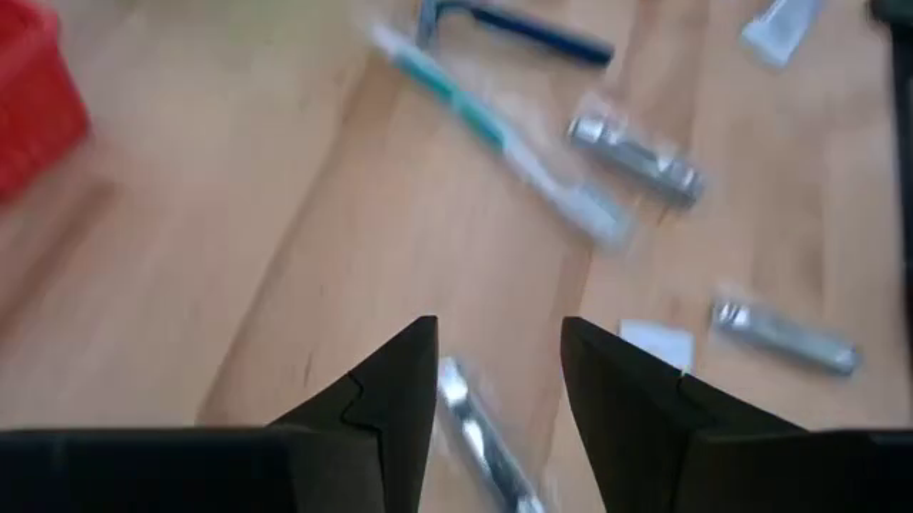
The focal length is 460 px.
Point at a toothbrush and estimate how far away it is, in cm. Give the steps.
Position in the image: (581, 201)
Endpoints: (372, 38), (627, 238)
Size in pixels = √((627 - 372)² + (238 - 38)²) = 324 px
Physical size ≈ 16.9 cm
Depth = focal length · physical size / size in pixels = 460 · 16.9 / 324 = 24.0 cm
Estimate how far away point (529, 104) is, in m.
0.253
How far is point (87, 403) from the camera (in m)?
0.168
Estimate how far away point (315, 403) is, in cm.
6.6
